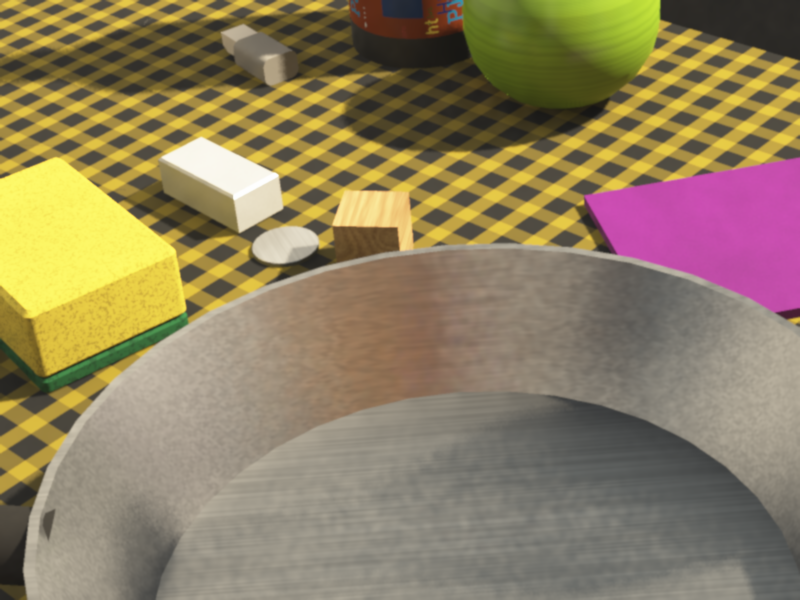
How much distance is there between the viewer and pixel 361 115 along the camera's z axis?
72.2 centimetres

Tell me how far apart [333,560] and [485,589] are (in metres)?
0.047

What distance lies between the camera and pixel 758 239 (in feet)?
2.007

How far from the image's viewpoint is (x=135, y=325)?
1.920 feet

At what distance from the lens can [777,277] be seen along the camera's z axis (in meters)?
0.591

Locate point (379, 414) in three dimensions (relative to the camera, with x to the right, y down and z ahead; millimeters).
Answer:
(-7, 38, 546)

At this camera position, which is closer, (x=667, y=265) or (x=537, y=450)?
(x=537, y=450)

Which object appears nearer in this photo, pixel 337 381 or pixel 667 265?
pixel 337 381

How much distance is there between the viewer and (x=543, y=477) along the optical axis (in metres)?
0.514

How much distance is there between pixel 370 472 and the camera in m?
0.523

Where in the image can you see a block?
(221,184)

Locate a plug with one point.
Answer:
[260,54]

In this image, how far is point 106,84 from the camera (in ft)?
2.512

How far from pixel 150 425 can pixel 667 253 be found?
8.24 inches

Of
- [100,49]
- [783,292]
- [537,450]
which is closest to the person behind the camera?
[537,450]

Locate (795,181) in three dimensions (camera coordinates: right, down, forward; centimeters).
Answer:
(15.3, -4.6, 64.2)

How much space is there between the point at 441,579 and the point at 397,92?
30.9 cm

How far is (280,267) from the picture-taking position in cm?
62.9

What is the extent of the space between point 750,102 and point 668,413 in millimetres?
223
